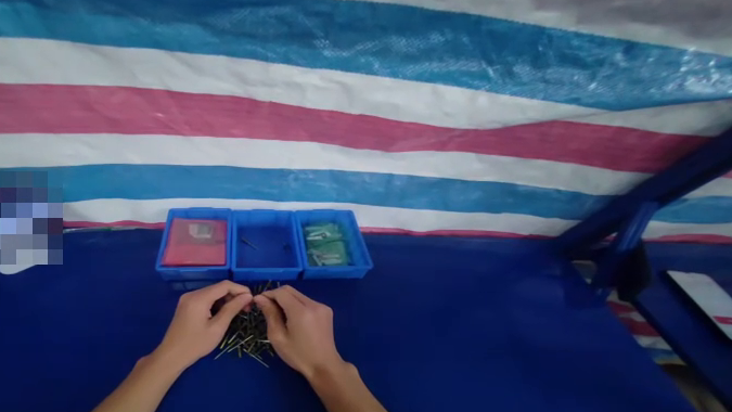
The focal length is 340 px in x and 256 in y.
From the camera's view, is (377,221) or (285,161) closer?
(285,161)

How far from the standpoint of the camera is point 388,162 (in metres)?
0.521

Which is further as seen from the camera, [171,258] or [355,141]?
[355,141]

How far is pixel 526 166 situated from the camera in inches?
22.53

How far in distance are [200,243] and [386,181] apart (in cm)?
30.7

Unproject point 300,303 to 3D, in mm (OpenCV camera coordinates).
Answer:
(-71, 141, 353)

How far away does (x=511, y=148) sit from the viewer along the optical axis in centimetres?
53.9

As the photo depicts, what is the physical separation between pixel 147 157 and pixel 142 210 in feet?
0.402

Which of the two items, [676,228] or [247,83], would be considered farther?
[676,228]

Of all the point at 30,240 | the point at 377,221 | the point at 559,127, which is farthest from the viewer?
the point at 377,221

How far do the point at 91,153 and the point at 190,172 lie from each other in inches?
5.06

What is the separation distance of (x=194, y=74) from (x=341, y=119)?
0.589 ft

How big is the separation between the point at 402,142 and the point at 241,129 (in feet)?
0.702

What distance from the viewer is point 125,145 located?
39.2cm

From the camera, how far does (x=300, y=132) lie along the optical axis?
453mm

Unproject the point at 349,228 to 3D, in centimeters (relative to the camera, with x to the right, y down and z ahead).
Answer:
(-3.0, 4.8, 55.1)

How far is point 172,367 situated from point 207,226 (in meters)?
0.246

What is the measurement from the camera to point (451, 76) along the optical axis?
0.409 metres

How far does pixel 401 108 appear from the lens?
427 millimetres

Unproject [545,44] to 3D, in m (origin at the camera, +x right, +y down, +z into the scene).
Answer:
(0.161, -0.202, 0.401)

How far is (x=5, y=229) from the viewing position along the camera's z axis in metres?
0.332

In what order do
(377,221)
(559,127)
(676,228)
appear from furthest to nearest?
(676,228)
(377,221)
(559,127)

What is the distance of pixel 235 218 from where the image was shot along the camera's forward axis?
48.9cm
